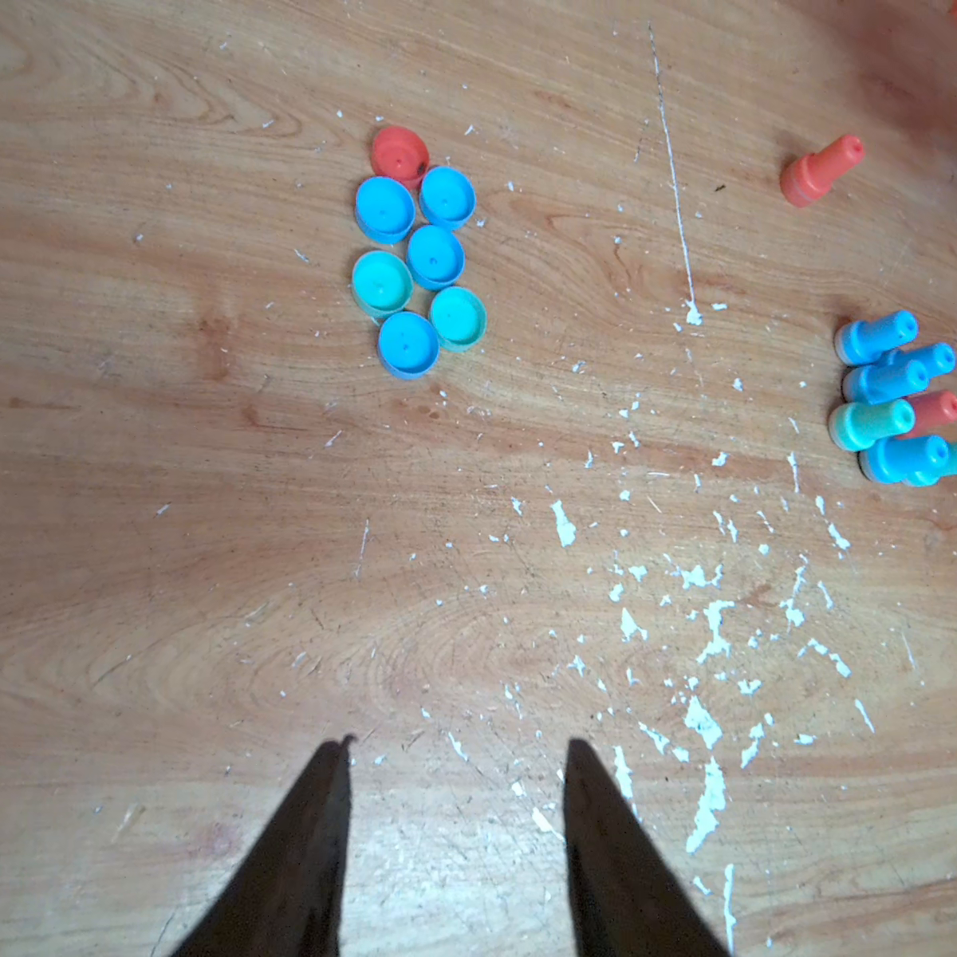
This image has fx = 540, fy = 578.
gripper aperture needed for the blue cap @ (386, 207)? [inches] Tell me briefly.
Best guess: 1 inch.
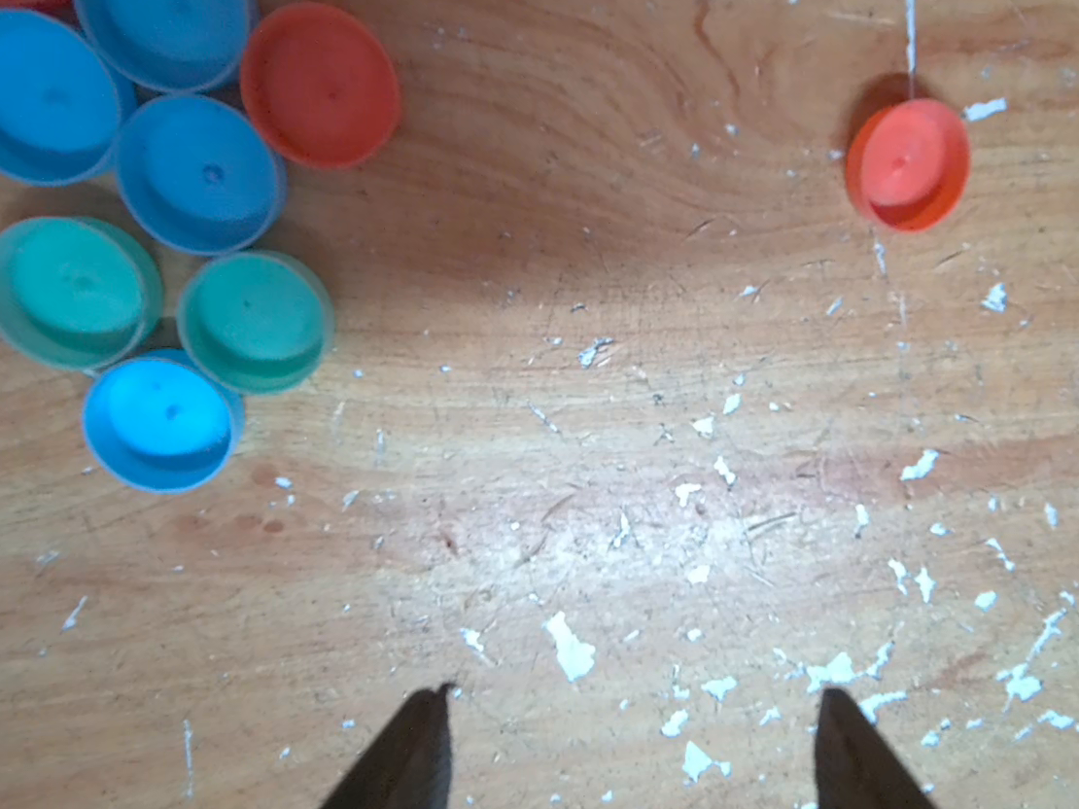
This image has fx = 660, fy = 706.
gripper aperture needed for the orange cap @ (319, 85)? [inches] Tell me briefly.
Best guess: 1 inch.
